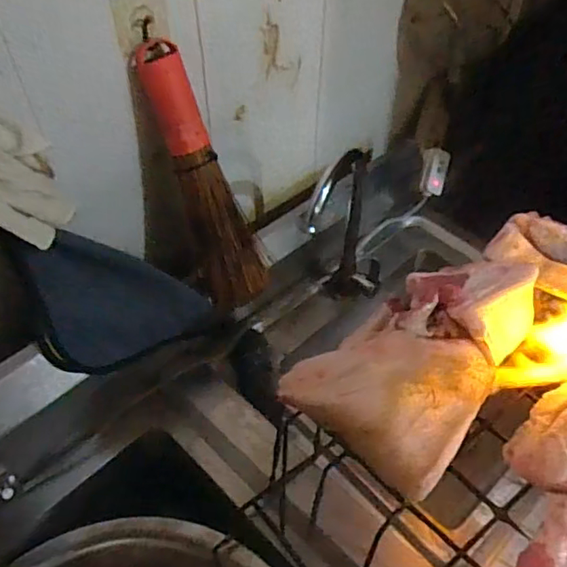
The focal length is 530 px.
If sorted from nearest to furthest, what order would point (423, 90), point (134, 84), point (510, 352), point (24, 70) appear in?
point (510, 352), point (24, 70), point (134, 84), point (423, 90)

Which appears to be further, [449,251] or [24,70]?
[449,251]

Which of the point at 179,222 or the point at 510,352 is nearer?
the point at 510,352

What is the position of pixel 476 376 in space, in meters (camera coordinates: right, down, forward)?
(0.145, 0.069, 0.401)

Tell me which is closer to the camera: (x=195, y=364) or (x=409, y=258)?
(x=195, y=364)

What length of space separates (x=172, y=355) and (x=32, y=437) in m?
0.18

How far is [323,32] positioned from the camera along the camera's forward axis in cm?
72.1

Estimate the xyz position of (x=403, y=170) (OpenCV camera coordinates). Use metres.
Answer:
(0.211, -0.198, 0.936)

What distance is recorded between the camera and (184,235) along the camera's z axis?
2.199 ft

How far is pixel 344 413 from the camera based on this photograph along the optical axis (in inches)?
14.35

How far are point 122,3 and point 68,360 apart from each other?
35.6 centimetres

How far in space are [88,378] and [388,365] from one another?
1.182 feet

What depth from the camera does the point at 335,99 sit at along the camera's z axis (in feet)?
2.72

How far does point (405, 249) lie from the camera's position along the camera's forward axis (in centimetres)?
91.3

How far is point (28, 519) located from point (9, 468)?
0.08 metres

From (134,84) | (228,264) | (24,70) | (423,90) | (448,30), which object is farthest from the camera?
(423,90)

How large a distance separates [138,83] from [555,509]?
51.6cm

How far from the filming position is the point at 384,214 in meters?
0.95

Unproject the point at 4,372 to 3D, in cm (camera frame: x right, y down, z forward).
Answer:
(-28.2, 9.0, 54.1)

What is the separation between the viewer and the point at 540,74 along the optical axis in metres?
1.25

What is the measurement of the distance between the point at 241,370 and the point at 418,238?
408 millimetres

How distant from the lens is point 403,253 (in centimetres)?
91.0

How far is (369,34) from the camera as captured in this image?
0.79 m
